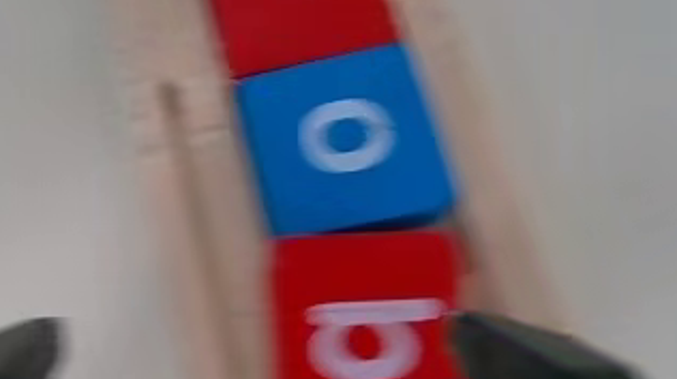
<question>Give me the width of the blue block, please. Reply in plain English.</question>
<answer>It measures about 3.1 centimeters.</answer>
